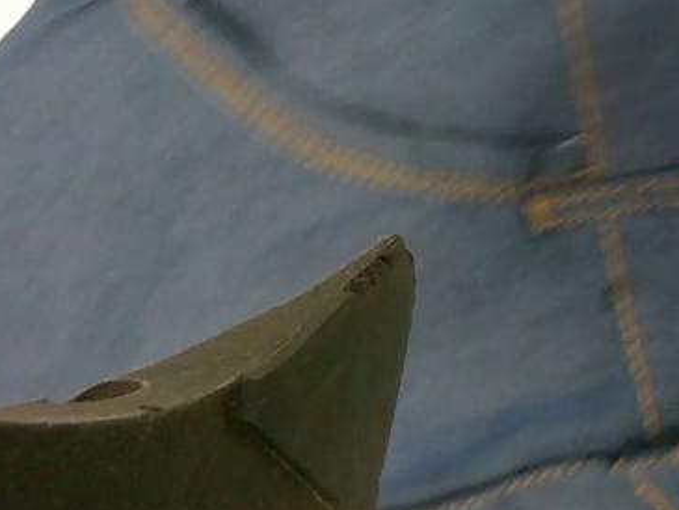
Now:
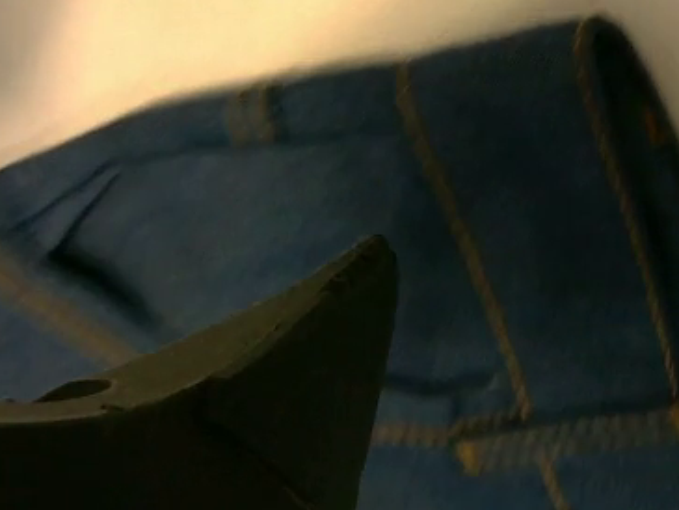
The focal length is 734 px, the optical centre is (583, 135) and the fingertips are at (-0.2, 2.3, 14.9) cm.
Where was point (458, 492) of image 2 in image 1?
[523, 251]
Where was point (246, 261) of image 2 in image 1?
[367, 4]
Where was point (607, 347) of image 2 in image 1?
out of view
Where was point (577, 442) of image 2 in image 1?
[641, 200]
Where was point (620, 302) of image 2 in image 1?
out of view
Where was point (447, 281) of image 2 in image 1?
[540, 36]
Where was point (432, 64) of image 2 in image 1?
out of view
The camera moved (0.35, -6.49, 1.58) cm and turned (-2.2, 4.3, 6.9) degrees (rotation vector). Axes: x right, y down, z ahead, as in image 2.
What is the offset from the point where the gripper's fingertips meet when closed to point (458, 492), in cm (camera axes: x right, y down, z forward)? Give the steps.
Match in image 1: (523, 251)
Lens distortion: small
Without the rotation = (523, 251) rotated by (2.2, -4.3, -6.9) degrees = (480, 233)
Disparity in y = 233 - 492 = -259 px
Pixels from centre = 233 - 135 = 98 px
Depth = (focal length × move down - pixels from centre × move ahead) / disparity = (734 × (-6.49) - 98 × 1.58) / (-259) = (-4763.66 - 154.84) / (-259) = -4918.5 / (-259) = 19.0 cm
Right of the camera = (x - centre x) × depth / focal length = (458 - 583) × 19.0 / 734 = -3.2 cm
Down from the camera = (y - centre y) × depth / focal length = (492 - 135) × 19.0 / 734 = 9.2 cm
From the fingertips = (right, down, depth) - fingertips = (-3.2, 9.2, 19.0) - (-0.2, 2.3, 14.9) = (-3.0, 6.9, 4.1) cm
If I closed now, would that point be between the fingertips? no
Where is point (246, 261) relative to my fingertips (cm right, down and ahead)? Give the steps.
Match in image 1: (367, 4)
Lens distortion: small
Without the rotation = (367, 4) rotated by (2.2, -4.3, -6.9) degrees = (287, 2)
Disparity in y = 2 - 261 = -259 px
Pixels from centre = 2 - 135 = -133 px
Depth = (focal length × move down - pixels from centre × move ahead) / disparity = (734 × (-6.49) - (-133) × 1.58) / (-259) = (-4763.66 - (-210.14)) / (-259) = -4553.52 / (-259) = 17.6 cm
Right of the camera = (x - centre x) × depth / focal length = (246 - 583) × 17.6 / 734 = -8.1 cm
Down from the camera = (y - centre y) × depth / focal length = (261 - 135) × 17.6 / 734 = 3.0 cm
From the fingertips = (right, down, depth) - fingertips = (-8.1, 3.0, 17.6) - (-0.2, 2.3, 14.9) = (-7.9, 0.7, 2.7) cm
If I closed now, would that point be between the fingertips? no
